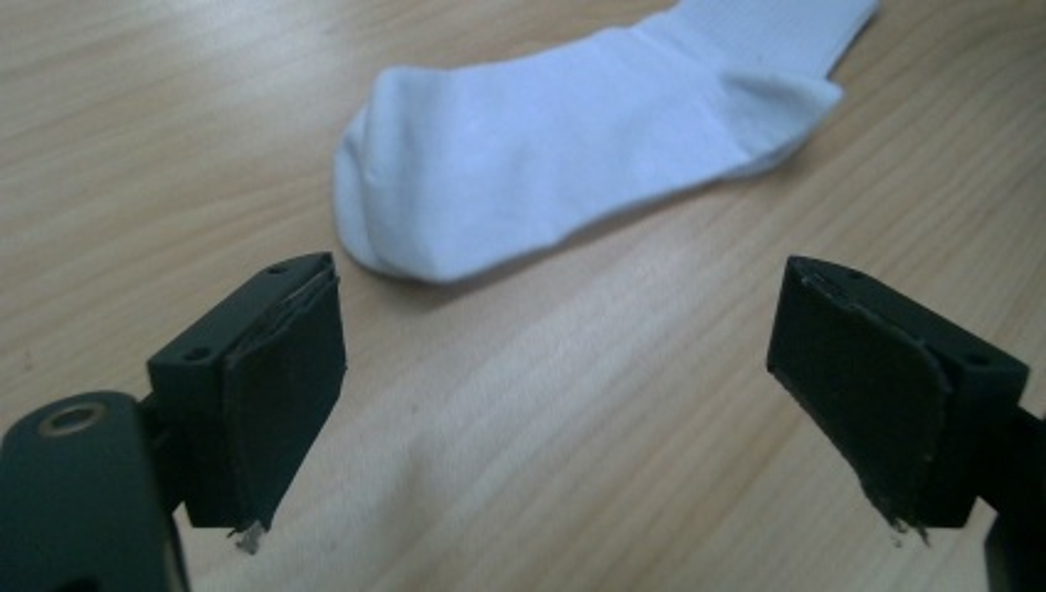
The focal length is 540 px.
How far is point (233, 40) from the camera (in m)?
0.222
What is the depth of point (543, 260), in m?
0.181
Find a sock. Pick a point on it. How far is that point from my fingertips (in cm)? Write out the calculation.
Where the fingertips would meet: at (571, 305), depth ~ 11.2 cm
Sock: at (499, 154), depth ~ 19.0 cm
Ahead = object depth - fingertip depth = 19.0 - 11.2 = 7.8 cm
Right of the fingertips ~ -1.8 cm
Down from the fingertips ~ -5.2 cm
Straight-line distance = sqrt(ahead**2 + right**2 + down**2) = sqrt(7.8**2 + (-1.8)**2 + (-5.2)**2) = 9.5 cm
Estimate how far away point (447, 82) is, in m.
0.203
